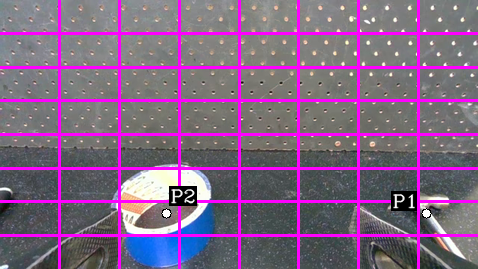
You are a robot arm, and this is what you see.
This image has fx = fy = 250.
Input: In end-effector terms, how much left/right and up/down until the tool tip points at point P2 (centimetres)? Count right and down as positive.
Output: [-8.3, +13.2]
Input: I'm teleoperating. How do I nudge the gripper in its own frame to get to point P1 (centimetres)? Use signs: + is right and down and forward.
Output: [+19.3, +11.5, +11.4]
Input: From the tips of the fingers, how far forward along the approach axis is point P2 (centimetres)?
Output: 12.6
